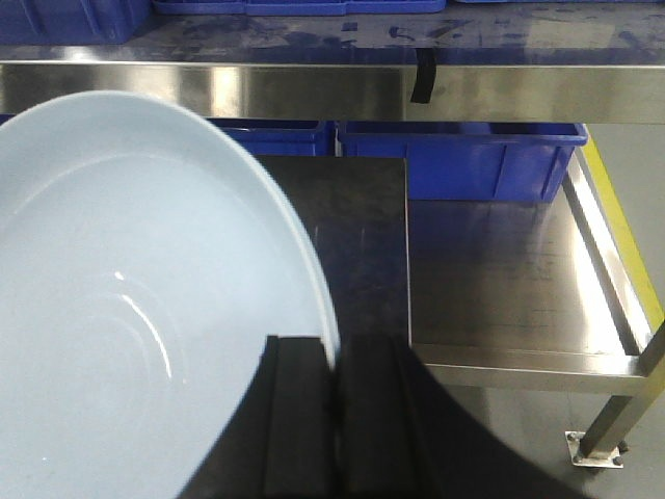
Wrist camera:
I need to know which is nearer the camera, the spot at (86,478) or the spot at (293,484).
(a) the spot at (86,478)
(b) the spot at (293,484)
(b) the spot at (293,484)
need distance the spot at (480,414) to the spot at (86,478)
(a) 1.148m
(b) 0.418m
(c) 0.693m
(a) 1.148m
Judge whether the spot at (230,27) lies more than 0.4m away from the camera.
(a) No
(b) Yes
(b) Yes
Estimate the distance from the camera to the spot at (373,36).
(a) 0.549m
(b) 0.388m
(a) 0.549m
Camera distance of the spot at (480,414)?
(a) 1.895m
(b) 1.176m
(b) 1.176m
